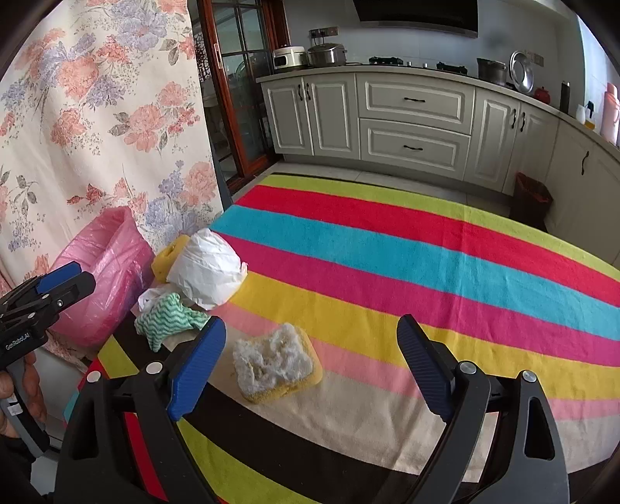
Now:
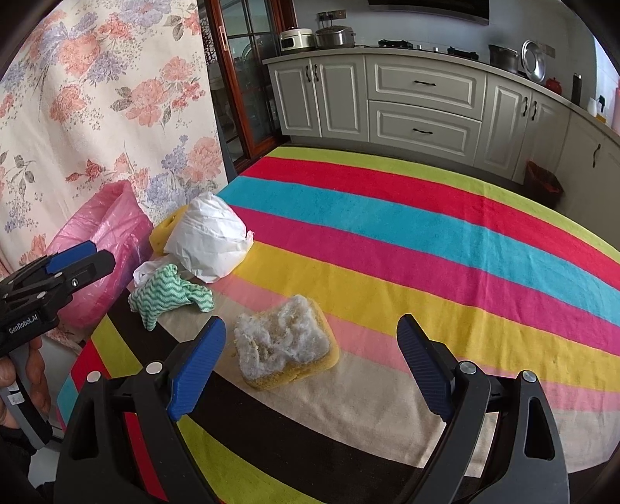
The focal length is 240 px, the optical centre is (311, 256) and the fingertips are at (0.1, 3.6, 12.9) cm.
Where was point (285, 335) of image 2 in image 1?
[276, 358]
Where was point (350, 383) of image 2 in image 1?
[333, 398]
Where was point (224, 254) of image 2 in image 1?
[221, 285]
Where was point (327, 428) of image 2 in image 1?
[313, 436]
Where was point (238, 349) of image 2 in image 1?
[236, 369]
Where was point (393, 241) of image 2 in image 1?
[374, 271]
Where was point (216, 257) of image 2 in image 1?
[214, 288]
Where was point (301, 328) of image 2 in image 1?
[289, 351]
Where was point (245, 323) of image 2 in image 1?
[242, 348]
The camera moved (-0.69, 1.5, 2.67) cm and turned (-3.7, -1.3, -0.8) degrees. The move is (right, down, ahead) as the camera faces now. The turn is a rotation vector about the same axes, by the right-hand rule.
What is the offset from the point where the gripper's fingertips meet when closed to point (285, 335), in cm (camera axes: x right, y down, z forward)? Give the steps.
In image 1: (276, 358)
Lens distortion: small
With the camera's turn undone = (276, 358) rotated by (3.7, 1.3, 0.8) degrees = (281, 339)
Parallax in x = 281 - 285 = -4 px, too small to triangulate
Depth by eye ≈ 14.2 cm
Right of the camera ≈ -1.6 cm
Down from the camera ≈ 4.9 cm
Offset = (right, down, depth) - fingertips = (-1.6, 4.9, 14.2) - (0.1, 3.6, 12.9) = (-1.7, 1.3, 1.3) cm
Between the fingers? maybe
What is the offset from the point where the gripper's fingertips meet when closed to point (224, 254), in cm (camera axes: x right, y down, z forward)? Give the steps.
In image 1: (221, 285)
Lens distortion: too large to triangulate
Depth by eye ≈ 20.0 cm
Right of the camera ≈ -7.6 cm
Down from the camera ≈ -0.2 cm
Offset = (right, down, depth) - fingertips = (-7.6, -0.2, 20.0) - (0.1, 3.6, 12.9) = (-7.7, -3.8, 7.1) cm
Between the fingers? no
